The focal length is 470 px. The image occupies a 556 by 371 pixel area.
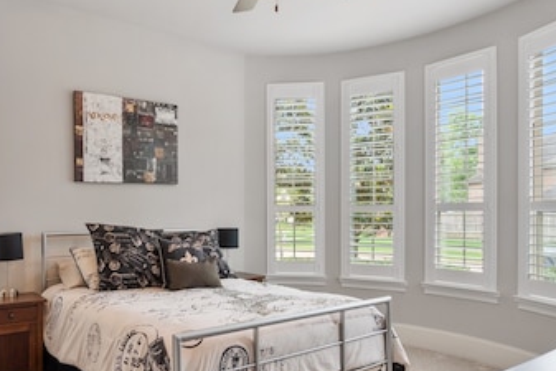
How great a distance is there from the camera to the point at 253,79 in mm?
5104

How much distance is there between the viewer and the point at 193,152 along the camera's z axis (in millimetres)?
4528

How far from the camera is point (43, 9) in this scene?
352 centimetres

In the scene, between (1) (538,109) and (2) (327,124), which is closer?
(1) (538,109)

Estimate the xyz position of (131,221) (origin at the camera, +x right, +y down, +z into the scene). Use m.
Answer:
(-1.31, 0.32, 3.99)

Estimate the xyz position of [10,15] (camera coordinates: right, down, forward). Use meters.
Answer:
(-2.05, -1.31, 3.34)

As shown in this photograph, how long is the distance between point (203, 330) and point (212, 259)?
151cm

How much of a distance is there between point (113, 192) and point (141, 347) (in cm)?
204

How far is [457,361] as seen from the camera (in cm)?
427

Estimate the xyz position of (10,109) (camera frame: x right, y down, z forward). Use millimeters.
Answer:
(-2037, -582, 3295)

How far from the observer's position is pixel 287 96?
5136 millimetres

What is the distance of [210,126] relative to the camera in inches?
185

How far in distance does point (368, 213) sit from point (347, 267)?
59cm

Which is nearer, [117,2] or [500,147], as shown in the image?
[117,2]

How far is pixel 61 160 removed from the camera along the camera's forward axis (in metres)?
3.57

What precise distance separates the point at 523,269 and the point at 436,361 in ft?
3.35

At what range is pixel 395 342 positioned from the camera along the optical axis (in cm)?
292

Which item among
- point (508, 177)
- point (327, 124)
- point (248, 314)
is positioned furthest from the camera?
point (327, 124)

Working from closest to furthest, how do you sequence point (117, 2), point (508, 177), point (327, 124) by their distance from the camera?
point (117, 2) → point (508, 177) → point (327, 124)

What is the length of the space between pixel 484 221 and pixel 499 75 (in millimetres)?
1223

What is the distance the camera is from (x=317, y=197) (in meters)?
5.05

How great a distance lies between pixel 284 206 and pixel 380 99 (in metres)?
1.42

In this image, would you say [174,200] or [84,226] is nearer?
[84,226]
